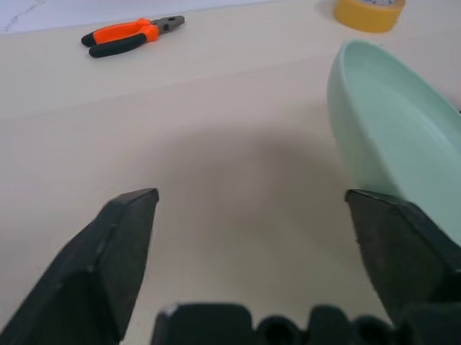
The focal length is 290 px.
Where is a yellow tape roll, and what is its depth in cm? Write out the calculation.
Pixel: (357, 14)
Opposite edges: (336, 16), (398, 16)
Span in pixels = 398 - 336 = 62 px
True span: about 9.8 cm
Depth = focal length * true span / span in pixels = 290 * 9.8 / 62 = 45.8 cm
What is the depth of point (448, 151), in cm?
21.4
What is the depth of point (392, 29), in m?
0.48
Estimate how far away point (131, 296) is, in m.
0.07
